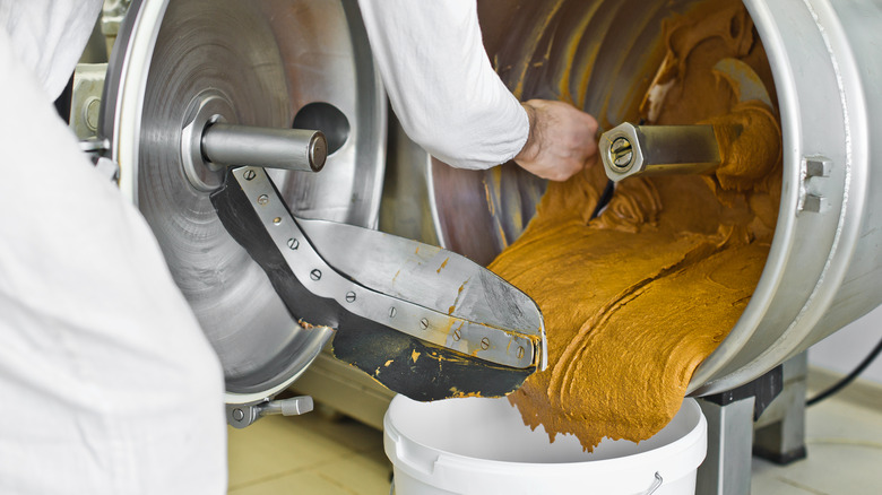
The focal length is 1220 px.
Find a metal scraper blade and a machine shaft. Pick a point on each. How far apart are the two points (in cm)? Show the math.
Metal scraper blade: pixel (388, 298), depth ~ 126.4 cm
Machine shaft: pixel (265, 147), depth ~ 119.1 cm
Offset across the image ~ 19.1 cm
Depth offset = 126.4 - 119.1 = 7.3 cm
Total distance = sqrt(offset across the image**2 + depth offset**2) = sqrt(19.1**2 + 7.3**2) = 20.4 cm
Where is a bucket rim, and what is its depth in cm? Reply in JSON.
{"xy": [551, 472], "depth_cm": 117.9}
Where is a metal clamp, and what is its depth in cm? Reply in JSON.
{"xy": [267, 409], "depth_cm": 127.9}
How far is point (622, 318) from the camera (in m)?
1.249
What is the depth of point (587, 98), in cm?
153.7
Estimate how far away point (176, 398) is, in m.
0.925
